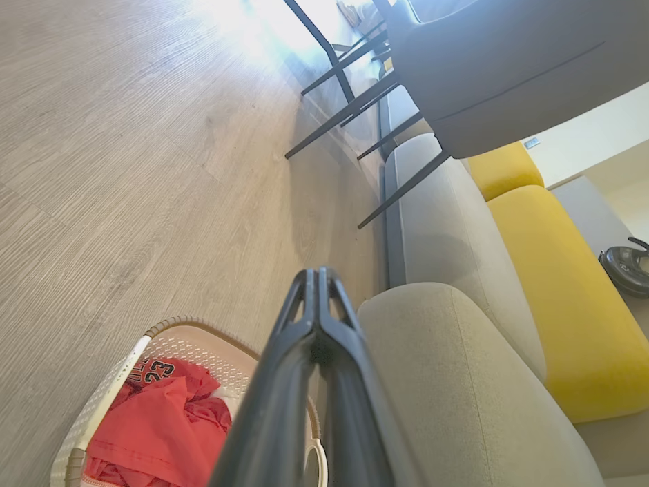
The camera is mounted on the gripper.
the basket at column 92, row 424 z distance from camera (centimetres):
29
the point at column 530, row 327 depth (from camera) (centimetres):
109
farthest of the point at column 592, row 137 and the point at column 400, row 322:
point at column 592, row 137
depth of the point at column 319, row 108 (centimetres):
146
distance between the basket at column 92, row 424 and the point at column 592, row 137 (centimetres):
284
